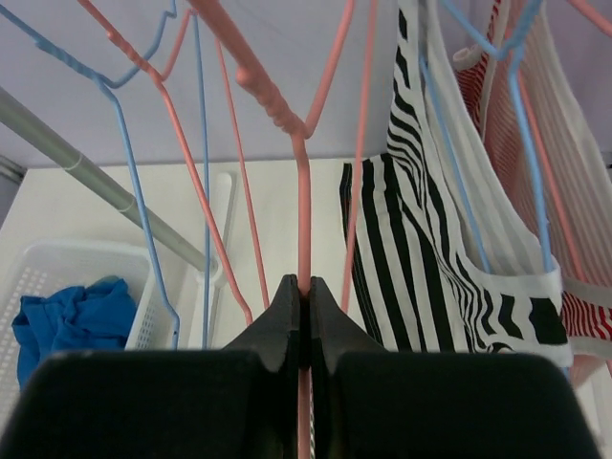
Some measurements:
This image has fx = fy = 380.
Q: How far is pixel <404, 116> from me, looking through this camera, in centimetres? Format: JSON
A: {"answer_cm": 39.2}
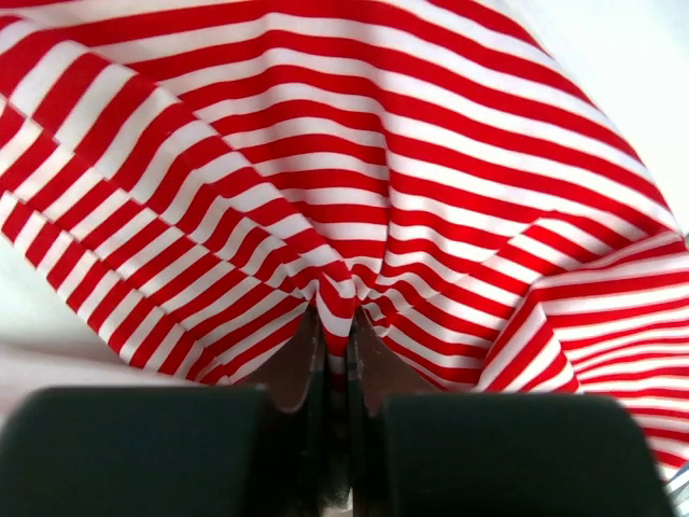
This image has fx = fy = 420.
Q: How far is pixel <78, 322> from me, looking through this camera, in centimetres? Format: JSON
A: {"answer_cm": 14.2}
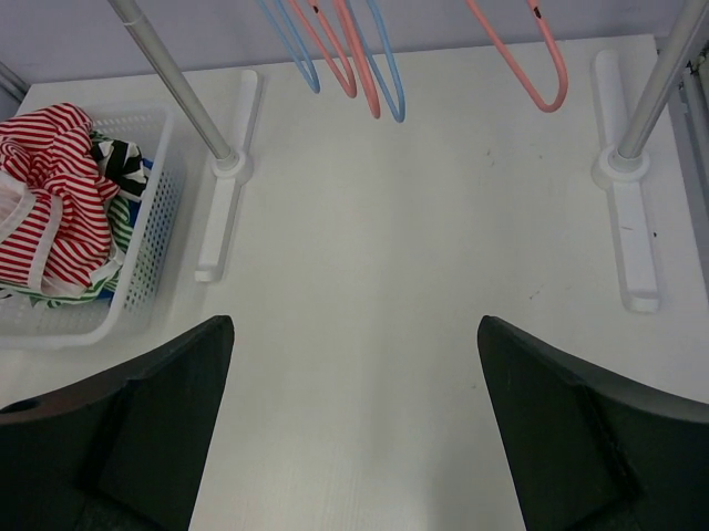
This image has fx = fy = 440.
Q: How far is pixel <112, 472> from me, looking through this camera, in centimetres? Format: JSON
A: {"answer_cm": 7.8}
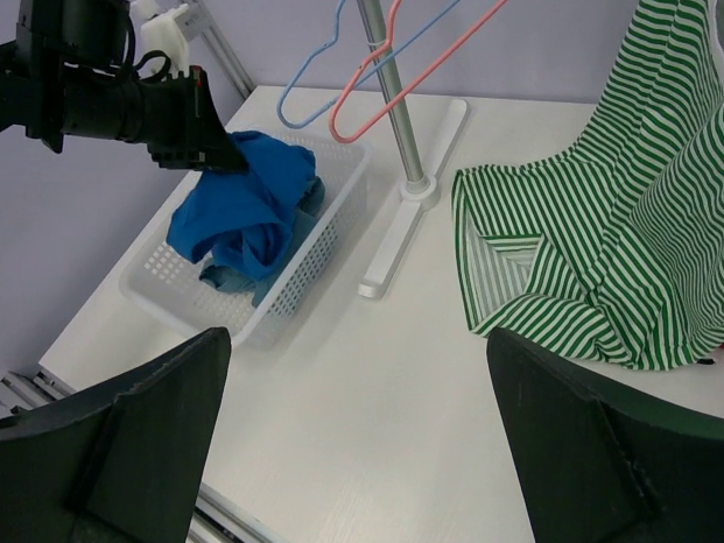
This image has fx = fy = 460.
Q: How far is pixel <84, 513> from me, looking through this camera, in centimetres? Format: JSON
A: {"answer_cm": 7.2}
